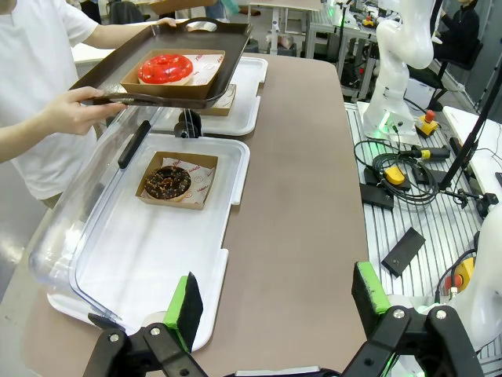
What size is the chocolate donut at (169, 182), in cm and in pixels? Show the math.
Physical span ≈ 9.1 cm
Edge pixels: (145, 180), (190, 184)
Span in the image = sqrt((190 - 145)^2 + (184 - 180)^2) = 45 px
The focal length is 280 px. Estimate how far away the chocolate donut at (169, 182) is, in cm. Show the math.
Distance from the camera = focal length * physical span / span in the image = 280 * 9.1 / 45 = 56.6 cm
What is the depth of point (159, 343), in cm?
8.3
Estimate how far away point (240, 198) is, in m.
0.54
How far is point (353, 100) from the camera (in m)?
2.52
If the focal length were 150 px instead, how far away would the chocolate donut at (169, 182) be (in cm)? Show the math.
Distance from the camera = focal length * physical span / span in the image = 150 * 9.1 / 45 = 30.3 cm
